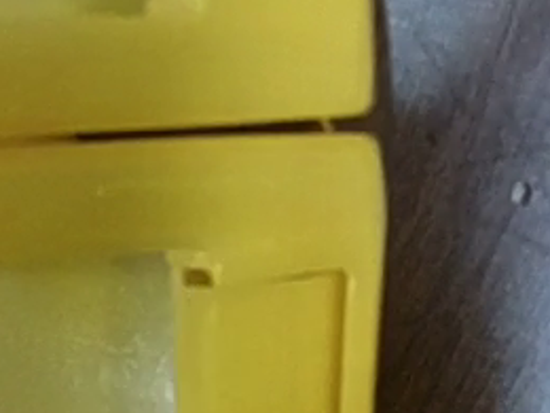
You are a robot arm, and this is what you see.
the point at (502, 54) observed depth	10.6 centimetres.
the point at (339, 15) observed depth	9.0 centimetres.
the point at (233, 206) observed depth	7.7 centimetres.
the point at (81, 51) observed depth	6.7 centimetres.
